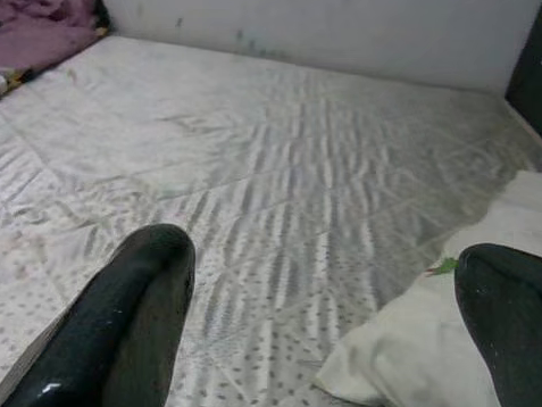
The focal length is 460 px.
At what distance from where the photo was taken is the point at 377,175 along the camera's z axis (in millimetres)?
920

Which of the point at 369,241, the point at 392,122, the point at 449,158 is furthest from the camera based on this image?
the point at 392,122

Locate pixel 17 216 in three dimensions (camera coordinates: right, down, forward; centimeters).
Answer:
(-37.1, 2.0, 69.4)

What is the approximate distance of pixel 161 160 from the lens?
2.864ft

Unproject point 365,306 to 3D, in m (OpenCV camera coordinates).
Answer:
(0.127, 0.139, 0.606)

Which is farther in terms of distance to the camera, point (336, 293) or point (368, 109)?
point (368, 109)

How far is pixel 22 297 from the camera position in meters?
0.564

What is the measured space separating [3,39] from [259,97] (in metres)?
0.678

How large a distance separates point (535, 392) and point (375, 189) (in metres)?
0.823

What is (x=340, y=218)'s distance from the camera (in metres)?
0.776

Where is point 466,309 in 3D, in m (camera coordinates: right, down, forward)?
(0.043, 0.024, 0.098)

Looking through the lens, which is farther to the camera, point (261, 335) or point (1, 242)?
point (1, 242)

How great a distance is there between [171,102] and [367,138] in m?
0.467

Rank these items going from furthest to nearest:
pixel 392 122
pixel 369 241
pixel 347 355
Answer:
pixel 392 122 > pixel 369 241 > pixel 347 355

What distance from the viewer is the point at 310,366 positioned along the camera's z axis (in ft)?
1.688

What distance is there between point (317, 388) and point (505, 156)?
0.840 m

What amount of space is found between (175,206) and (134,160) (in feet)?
0.548

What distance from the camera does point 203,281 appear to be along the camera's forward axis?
61.2 cm

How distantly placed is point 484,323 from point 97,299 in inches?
2.85

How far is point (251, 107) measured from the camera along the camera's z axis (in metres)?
1.133

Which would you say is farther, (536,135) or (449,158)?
(536,135)

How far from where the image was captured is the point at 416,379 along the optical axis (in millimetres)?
422

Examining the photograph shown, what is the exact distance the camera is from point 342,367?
504 mm
